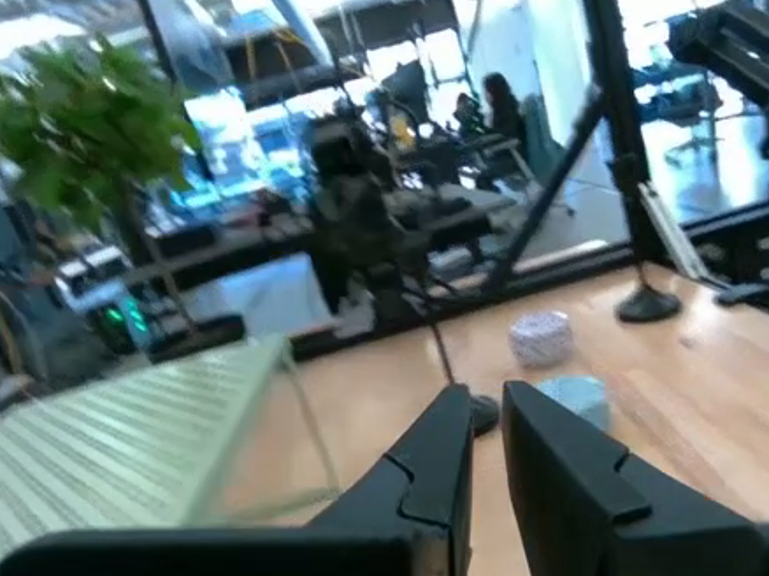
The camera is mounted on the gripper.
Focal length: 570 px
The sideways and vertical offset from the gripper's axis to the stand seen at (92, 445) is 0.203 metres to the left and 0.132 metres down.
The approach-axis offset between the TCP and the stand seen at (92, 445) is 0.178 metres.
